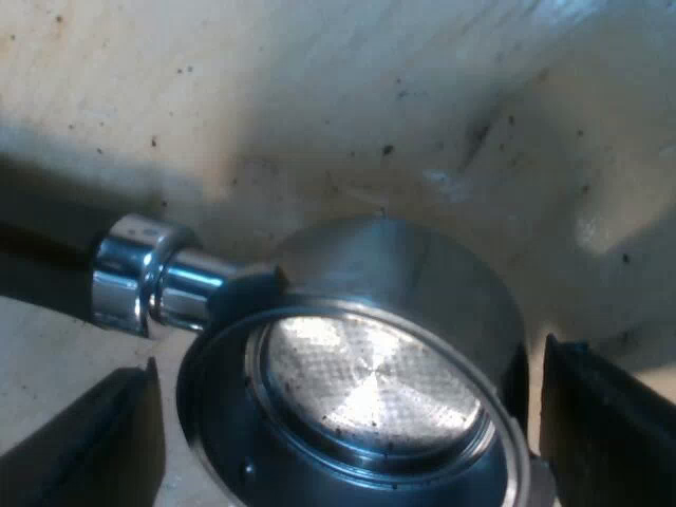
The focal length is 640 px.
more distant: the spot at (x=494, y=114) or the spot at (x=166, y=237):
The spot at (x=166, y=237).
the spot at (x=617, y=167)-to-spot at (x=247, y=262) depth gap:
4.1 centimetres.
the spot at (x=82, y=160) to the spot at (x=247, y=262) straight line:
4.5 centimetres.
